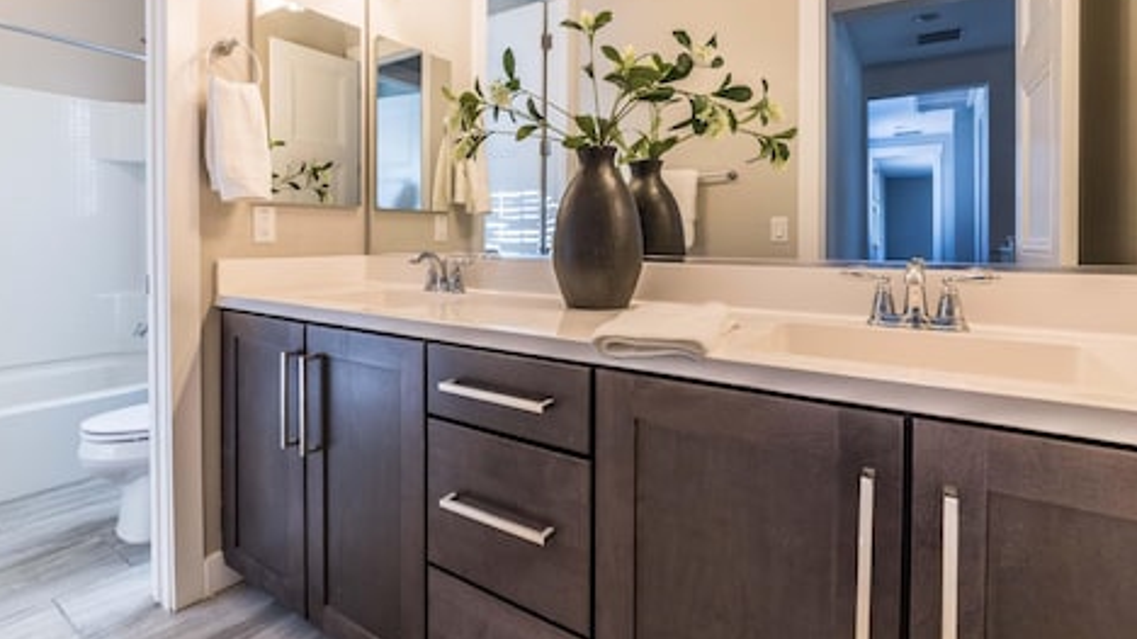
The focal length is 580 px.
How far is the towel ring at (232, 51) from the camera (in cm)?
162.6
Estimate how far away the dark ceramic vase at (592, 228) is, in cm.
124.0
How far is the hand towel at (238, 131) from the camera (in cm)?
156.1
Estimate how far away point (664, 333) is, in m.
0.855
